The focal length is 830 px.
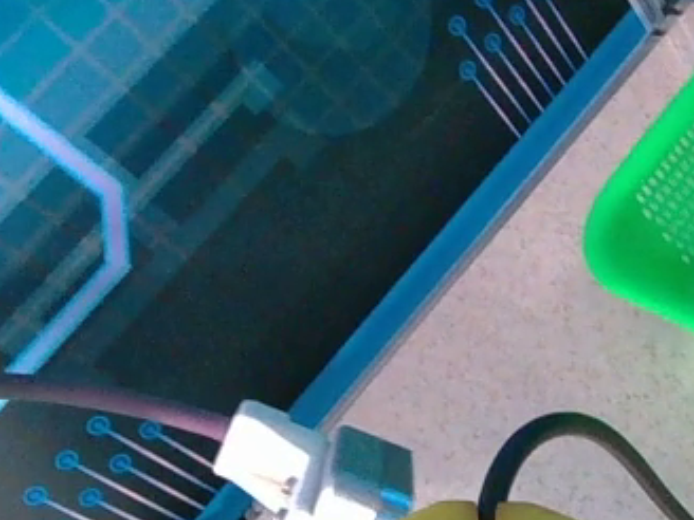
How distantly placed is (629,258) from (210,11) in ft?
1.218

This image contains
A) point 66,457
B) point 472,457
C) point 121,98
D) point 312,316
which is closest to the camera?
point 472,457

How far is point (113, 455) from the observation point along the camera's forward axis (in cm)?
74.0

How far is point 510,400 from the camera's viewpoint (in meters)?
0.608

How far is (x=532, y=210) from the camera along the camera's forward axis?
2.368 feet

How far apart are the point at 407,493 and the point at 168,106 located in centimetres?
50.3

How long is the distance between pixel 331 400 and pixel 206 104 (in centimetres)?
28.2

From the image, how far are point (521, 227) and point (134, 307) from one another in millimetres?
330

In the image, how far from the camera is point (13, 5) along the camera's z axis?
1.981 feet

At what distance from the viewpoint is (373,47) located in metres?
0.719

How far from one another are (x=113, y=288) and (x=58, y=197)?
3.33 inches

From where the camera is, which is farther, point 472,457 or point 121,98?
point 121,98

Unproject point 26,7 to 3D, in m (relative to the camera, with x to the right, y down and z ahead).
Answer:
(-0.219, -0.176, 0.607)

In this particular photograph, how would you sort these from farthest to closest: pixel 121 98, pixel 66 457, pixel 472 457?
pixel 66 457 > pixel 121 98 > pixel 472 457

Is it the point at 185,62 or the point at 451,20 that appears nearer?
the point at 185,62

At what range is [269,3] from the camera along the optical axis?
67.2cm

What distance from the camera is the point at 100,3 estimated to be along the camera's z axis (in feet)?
2.049

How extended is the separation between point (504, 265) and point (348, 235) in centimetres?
15.0

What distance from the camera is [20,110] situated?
0.627 meters

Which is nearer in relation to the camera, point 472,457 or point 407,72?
point 472,457

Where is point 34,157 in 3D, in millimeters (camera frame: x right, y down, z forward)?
(-223, -75, 640)

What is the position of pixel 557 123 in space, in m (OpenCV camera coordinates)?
(0.208, -0.136, 0.798)

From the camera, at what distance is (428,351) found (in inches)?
27.61
